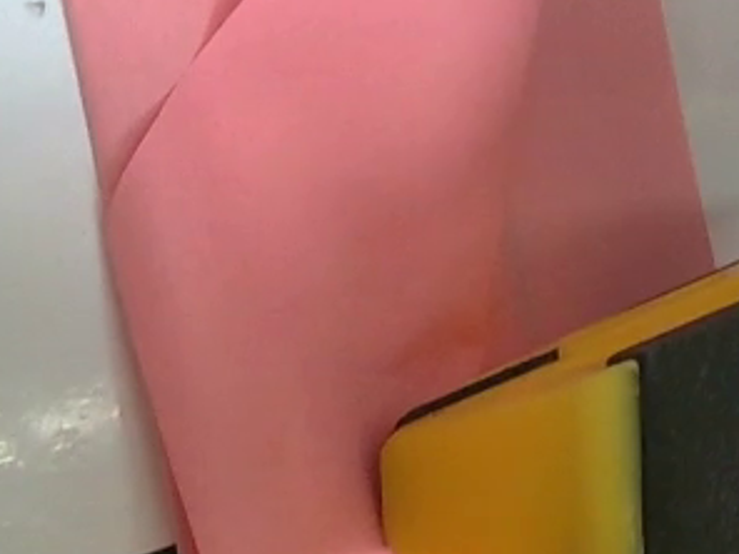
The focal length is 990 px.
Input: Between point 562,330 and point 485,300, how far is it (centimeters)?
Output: About 1.5 cm.
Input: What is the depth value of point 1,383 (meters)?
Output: About 0.097 m.
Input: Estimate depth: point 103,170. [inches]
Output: About 4.1 in.
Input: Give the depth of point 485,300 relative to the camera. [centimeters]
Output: About 13.0 cm.
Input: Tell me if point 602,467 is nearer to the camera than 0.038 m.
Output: No.
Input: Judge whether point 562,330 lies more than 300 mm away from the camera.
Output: No.
